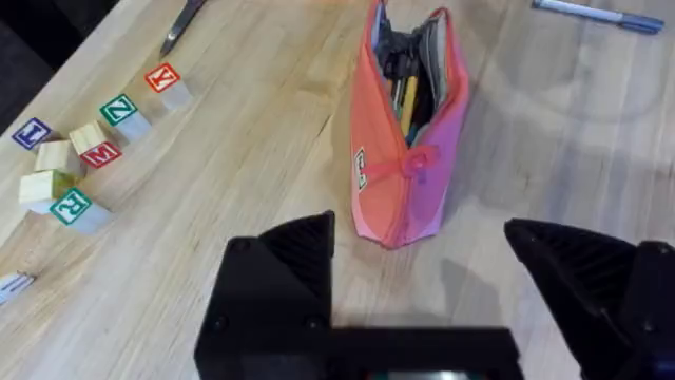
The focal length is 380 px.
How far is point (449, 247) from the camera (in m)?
0.354
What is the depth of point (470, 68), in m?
0.430
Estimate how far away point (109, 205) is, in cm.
38.1
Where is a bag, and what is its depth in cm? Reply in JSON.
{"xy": [402, 164], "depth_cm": 28.2}
